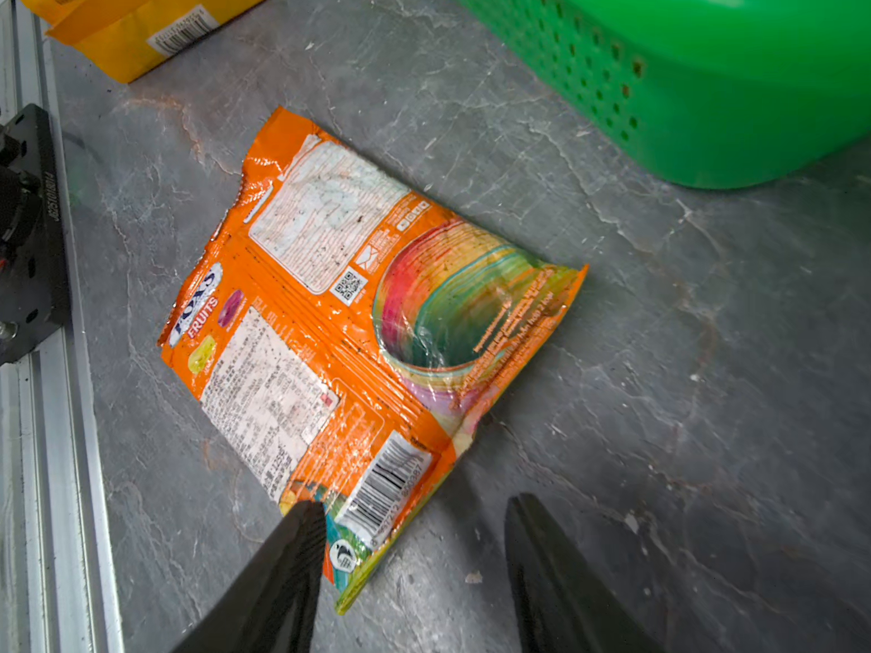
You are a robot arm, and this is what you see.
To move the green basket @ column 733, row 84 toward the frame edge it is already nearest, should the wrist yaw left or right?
left

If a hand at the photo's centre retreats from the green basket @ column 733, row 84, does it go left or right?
left

